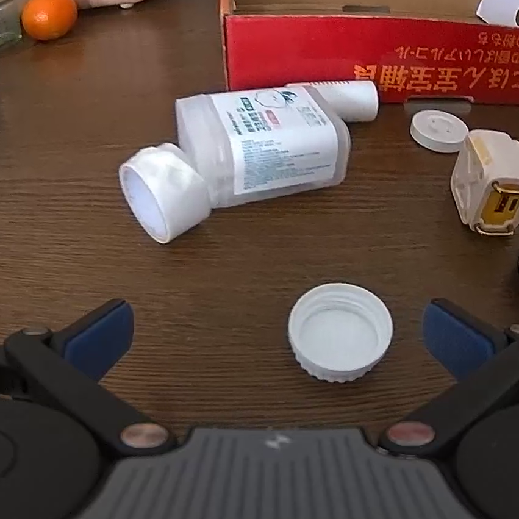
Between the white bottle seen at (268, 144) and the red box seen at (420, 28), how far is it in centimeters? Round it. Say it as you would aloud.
Fifteen centimetres

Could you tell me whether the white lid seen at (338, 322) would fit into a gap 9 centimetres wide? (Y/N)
Y

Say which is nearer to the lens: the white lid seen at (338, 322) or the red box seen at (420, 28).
The white lid

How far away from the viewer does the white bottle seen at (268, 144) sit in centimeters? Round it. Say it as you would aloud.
Twenty-two centimetres

